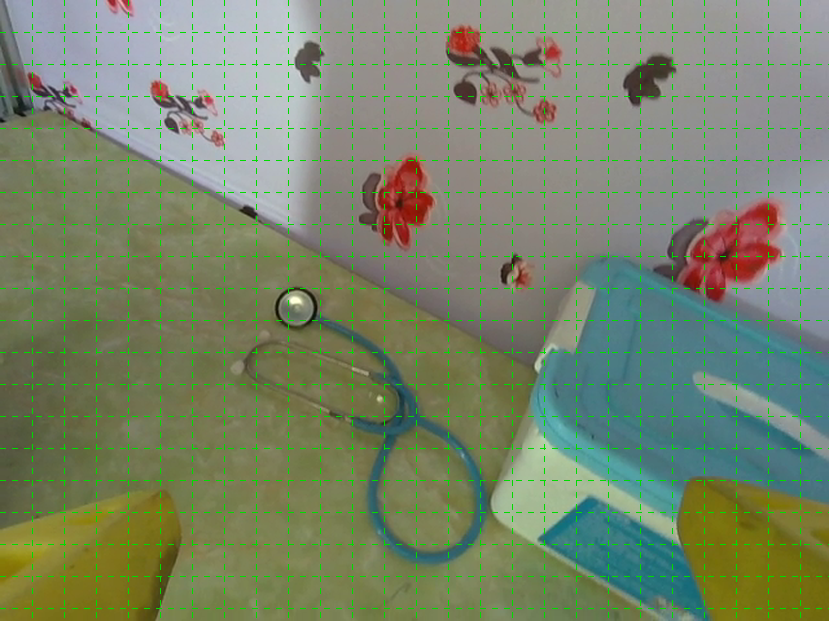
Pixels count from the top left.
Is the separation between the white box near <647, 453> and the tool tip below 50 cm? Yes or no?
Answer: Yes
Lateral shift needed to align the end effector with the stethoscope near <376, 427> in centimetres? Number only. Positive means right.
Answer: -4.2
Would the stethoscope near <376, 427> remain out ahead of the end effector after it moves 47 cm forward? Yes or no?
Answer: No
